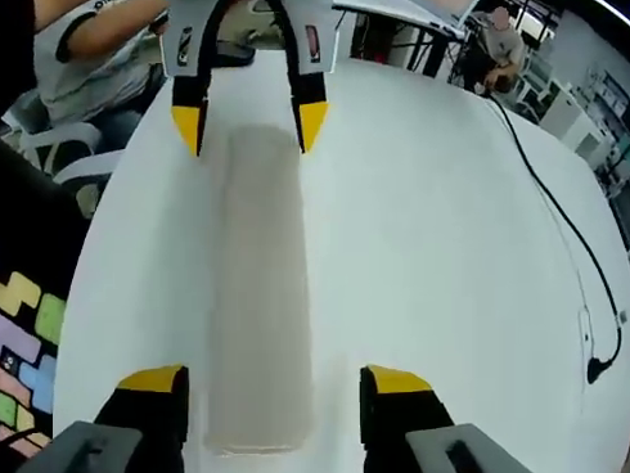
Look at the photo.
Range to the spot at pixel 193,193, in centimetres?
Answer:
20.4 cm
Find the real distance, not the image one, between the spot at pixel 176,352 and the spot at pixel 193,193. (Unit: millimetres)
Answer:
126 mm
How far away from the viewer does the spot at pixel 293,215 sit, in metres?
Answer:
0.208 m
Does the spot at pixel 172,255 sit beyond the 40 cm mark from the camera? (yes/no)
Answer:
No
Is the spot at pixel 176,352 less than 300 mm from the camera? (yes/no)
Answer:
Yes
